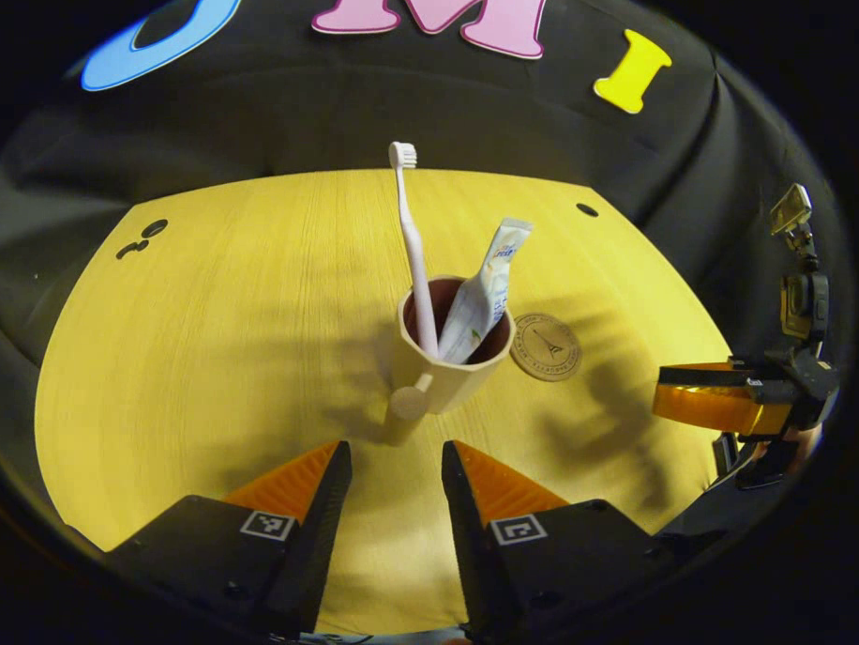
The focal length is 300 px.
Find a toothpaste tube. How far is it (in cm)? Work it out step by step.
Location: (476, 310)
Edge pixels: (463, 282), (505, 299)
Size in pixels = √((505 - 463)² + (299 - 282)²) = 45 px
True size ≈ 3.1 cm
Depth = focal length × true size / size in pixels = 300 × 3.1 / 45 = 20.7 cm
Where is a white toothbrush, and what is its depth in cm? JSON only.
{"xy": [401, 153], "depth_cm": 15.8}
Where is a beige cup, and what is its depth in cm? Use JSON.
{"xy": [435, 383], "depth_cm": 18.7}
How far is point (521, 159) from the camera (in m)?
0.496
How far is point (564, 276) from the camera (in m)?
0.380
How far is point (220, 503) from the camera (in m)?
0.069
